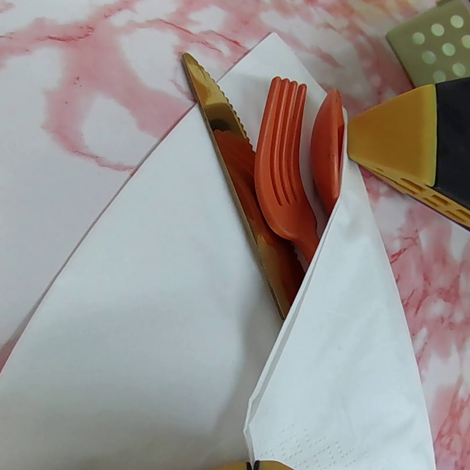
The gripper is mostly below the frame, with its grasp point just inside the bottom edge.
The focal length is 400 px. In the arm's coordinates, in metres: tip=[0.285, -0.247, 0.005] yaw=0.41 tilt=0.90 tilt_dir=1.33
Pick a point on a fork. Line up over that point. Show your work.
Fork: at (281, 173)
Going straight down, the gripper lands at: (221, 462)
Offset right in the image ≈ 0.015 m
Offset up in the image ≈ 0.080 m
Image right, in the arm's axes = (cos(yaw), sin(yaw)) = (cos(0.41), sin(0.41)) = (0.917, 0.399)
Image up, in the arm's axes = (-sin(yaw), cos(yaw)) = (-0.399, 0.917)
Move = offset right × image right + offset up × image up = 0.015 × (0.917, 0.399) + 0.080 × (-0.399, 0.917) = (-0.018, 0.079) m
New position = tip + move = (0.285, -0.247) + (-0.018, 0.079) = (0.267, -0.168) m
Length of the move = √((-0.018)² + 0.079²) = 0.081 m
Lined up to begin with (within 0.02 m)? 0.081 ≥ 0.02, so no
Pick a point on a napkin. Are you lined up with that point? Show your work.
Napkin: at (344, 344)
Going straight down, the gripper lands at: (221, 462)
Offset right in the image ≈ 0.044 m
Offset up in the image ≈ 0.031 m
Image right, in the arm's axes = (cos(yaw), sin(yaw)) = (cos(0.41), sin(0.41)) = (0.917, 0.399)
Image up, in the arm's axes = (-sin(yaw), cos(yaw)) = (-0.399, 0.917)
Move = offset right × image right + offset up × image up = 0.044 × (0.917, 0.399) + 0.031 × (-0.399, 0.917) = (0.028, 0.046) m
New position = tip + move = (0.285, -0.247) + (0.028, 0.046) = (0.313, -0.201) m
Length of the move = √(0.028² + 0.046²) = 0.054 m
Lined up (within 0.02 m)? 0.054 ≥ 0.02, so no
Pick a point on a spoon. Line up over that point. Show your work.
Spoon: at (328, 149)
Going straight down, the gripper lands at: (221, 462)
Offset right in the image ≈ 0.030 m
Offset up in the image ≈ 0.092 m
Image right, in the arm's axes = (cos(yaw), sin(yaw)) = (cos(0.41), sin(0.41)) = (0.917, 0.399)
Image up, in the arm's axes = (-sin(yaw), cos(yaw)) = (-0.399, 0.917)
Move = offset right × image right + offset up × image up = 0.030 × (0.917, 0.399) + 0.092 × (-0.399, 0.917) = (-0.009, 0.096) m
New position = tip + move = (0.285, -0.247) + (-0.009, 0.096) = (0.276, -0.151) m
Length of the move = √((-0.009)² + 0.096²) = 0.096 m
Lined up to begin with (within 0.02 m)? 0.096 ≥ 0.02, so no
